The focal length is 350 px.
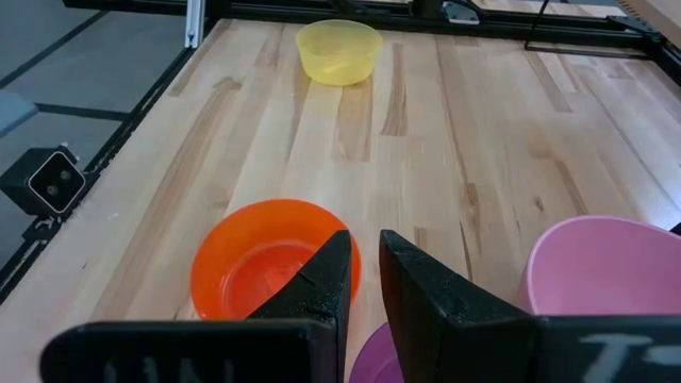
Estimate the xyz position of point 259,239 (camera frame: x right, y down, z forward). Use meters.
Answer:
(-0.066, 0.041, 0.293)

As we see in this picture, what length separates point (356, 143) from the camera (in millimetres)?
398

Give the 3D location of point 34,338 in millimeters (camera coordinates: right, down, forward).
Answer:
(-216, 106, 246)

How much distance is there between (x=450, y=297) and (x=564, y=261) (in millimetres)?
238

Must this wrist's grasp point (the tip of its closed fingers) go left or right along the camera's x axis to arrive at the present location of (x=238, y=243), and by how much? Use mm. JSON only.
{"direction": "left", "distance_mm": 91}

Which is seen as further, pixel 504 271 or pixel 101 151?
pixel 101 151

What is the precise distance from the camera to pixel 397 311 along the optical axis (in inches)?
3.42

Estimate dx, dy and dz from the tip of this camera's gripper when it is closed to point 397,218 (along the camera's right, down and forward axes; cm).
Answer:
(4.6, 0.8, 21.9)

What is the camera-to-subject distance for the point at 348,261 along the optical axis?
84 millimetres

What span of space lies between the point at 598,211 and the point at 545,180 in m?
0.056

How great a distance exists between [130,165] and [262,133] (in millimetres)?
142

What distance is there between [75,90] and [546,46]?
84.25 inches

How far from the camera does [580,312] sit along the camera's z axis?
26.4 centimetres

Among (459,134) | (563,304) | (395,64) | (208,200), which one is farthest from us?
(395,64)

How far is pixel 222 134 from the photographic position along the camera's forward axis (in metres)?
0.401

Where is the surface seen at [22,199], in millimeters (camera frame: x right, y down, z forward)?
(-261, 7, 285)

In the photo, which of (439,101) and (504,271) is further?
(439,101)

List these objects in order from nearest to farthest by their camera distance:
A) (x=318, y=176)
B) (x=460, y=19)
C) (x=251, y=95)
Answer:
(x=318, y=176), (x=251, y=95), (x=460, y=19)

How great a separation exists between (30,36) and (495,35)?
9.216 ft

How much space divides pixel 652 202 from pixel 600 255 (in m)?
0.164

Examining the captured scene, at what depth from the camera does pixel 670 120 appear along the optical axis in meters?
0.445

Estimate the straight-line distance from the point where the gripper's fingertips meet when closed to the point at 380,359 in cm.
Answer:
15.7

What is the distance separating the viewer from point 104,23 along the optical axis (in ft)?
7.659

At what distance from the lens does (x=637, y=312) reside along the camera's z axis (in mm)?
251

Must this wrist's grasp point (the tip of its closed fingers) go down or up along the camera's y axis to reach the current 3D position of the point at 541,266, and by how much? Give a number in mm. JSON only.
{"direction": "down", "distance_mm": 34}

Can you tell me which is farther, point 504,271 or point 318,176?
point 318,176

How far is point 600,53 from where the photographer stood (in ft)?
1.843
